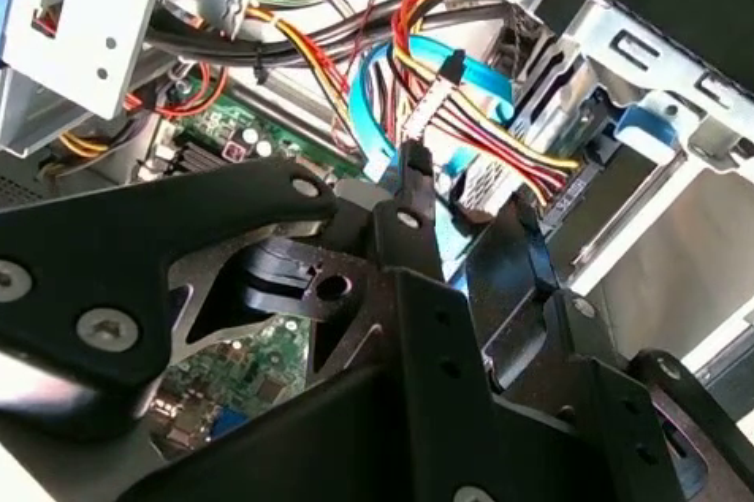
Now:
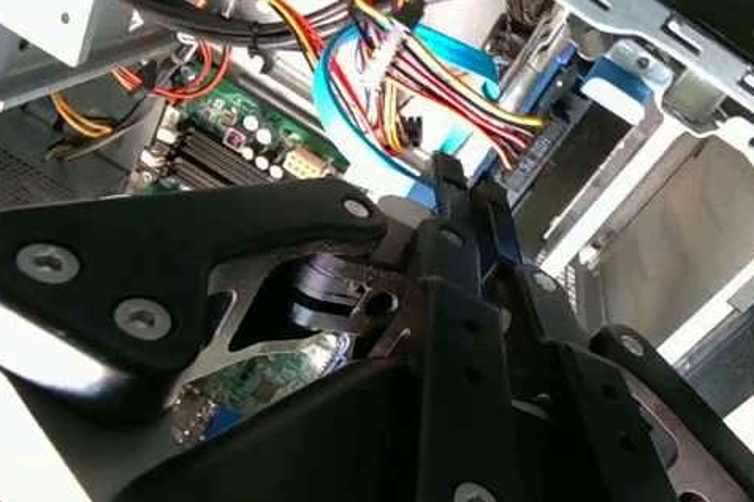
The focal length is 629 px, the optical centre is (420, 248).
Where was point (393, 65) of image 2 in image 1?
[436, 115]
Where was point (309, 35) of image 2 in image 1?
[316, 54]
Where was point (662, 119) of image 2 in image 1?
[687, 158]
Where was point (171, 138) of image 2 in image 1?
[171, 154]
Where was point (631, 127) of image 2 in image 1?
[657, 165]
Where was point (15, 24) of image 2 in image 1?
[46, 80]
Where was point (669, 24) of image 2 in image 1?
[702, 82]
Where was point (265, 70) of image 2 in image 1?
[261, 81]
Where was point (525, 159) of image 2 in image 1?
[561, 199]
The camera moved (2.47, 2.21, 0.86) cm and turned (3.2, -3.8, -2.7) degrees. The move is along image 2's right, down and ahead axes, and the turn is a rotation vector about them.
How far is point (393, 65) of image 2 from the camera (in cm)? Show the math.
In image 1: (436, 115)
Lens distortion: small
Corrected for the turn = (436, 115) rotated by (-3.2, 3.8, 2.7) degrees = (483, 153)
Parallax in x = 483 - 393 = 90 px
Pixels from centre = 483 - 420 = 63 px
Depth = (focal length · move right - pixels from centre · move ahead) / parallax = (629 · 2.47 - 63 · 0.86) / 90 = (1553.63 - 54.18) / 90 = 1499.45 / 90 = 16.7 cm
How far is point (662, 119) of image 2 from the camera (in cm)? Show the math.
In image 1: (687, 158)
Lens distortion: small
Corrected for the turn = (687, 158) rotated by (-3.2, 3.8, 2.7) degrees = (739, 205)
Parallax in y = 205 - 119 = 86 px
Pixels from centre = 205 - 248 = -43 px
Depth = (focal length · move down - pixels from centre · move ahead) / parallax = (629 · 2.21 - (-43) · 0.86) / 86 = (1390.09 - (-36.98)) / 86 = 1427.07 / 86 = 16.6 cm
